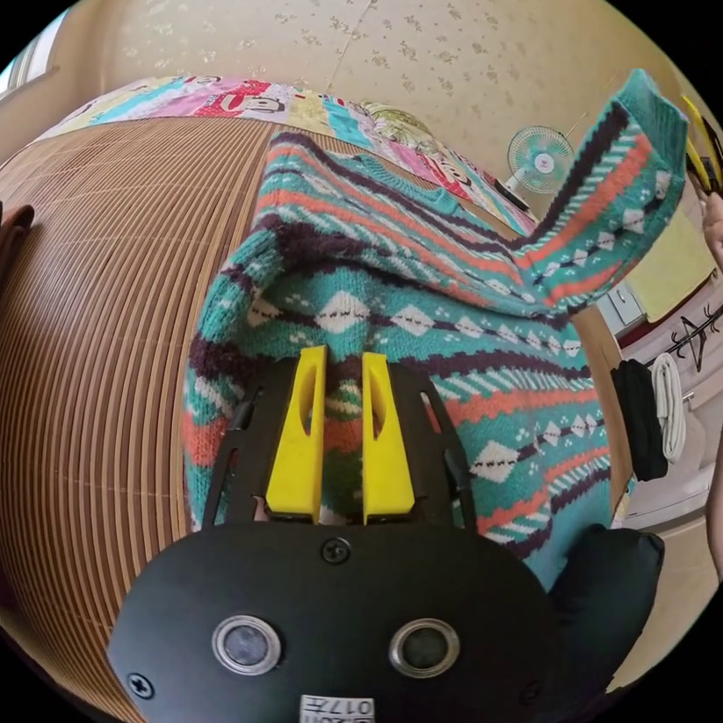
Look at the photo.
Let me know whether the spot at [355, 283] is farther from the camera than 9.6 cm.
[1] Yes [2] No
[1] Yes
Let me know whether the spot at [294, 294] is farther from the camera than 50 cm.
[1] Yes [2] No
[2] No
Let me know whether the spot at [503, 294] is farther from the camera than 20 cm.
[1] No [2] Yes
[2] Yes
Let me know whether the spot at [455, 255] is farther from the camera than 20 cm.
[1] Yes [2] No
[1] Yes
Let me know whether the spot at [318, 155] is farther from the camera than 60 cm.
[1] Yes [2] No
[2] No
